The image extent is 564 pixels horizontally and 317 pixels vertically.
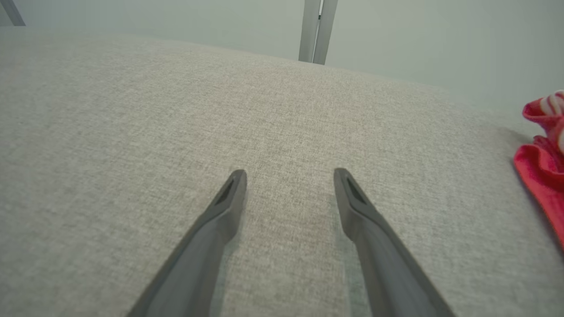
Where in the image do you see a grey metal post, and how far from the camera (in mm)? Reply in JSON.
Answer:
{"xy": [318, 30], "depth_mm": 534}

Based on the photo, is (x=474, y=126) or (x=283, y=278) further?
(x=474, y=126)

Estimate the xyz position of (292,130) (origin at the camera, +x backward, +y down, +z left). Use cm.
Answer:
(-15.0, -1.9, -0.7)

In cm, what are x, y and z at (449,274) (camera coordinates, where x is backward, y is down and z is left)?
(-9.0, 4.9, -7.0)

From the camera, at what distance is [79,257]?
0.08m

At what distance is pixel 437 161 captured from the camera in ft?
0.46

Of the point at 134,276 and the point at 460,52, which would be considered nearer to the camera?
the point at 134,276

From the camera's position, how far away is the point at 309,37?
1.784 ft

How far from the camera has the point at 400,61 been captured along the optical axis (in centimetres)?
53.5

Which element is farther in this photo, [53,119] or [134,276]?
[53,119]

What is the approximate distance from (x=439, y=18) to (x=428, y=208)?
1.795 ft

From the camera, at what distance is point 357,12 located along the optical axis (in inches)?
19.40

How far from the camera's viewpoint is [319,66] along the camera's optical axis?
25.7 cm

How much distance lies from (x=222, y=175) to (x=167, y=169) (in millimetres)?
30

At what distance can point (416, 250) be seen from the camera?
0.316 feet

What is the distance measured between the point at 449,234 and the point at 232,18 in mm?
630

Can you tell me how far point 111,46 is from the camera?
24.7 centimetres

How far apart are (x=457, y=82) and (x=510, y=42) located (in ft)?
0.41
